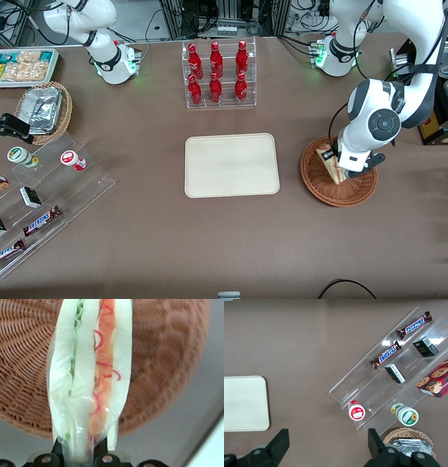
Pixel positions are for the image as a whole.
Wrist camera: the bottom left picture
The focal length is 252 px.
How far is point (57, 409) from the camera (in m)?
0.14
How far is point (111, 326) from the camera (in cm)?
15.9
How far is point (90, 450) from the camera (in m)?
0.13
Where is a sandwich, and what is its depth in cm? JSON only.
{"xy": [91, 364], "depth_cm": 14.8}
